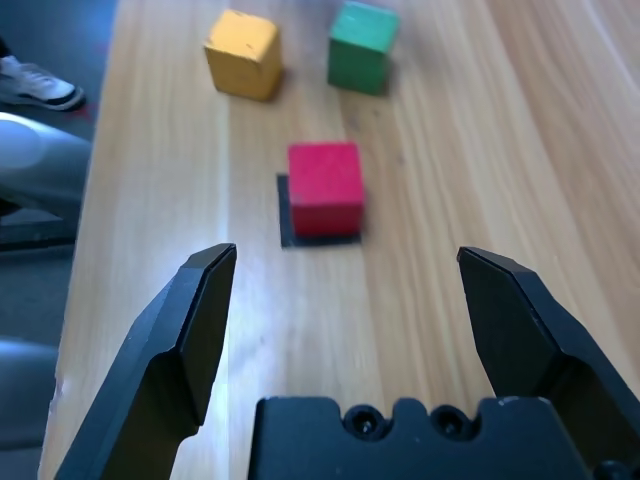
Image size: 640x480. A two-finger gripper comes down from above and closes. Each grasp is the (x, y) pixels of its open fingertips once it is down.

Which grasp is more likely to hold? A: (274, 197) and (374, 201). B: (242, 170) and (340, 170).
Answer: A

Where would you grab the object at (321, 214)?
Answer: [[273, 201], [374, 199]]

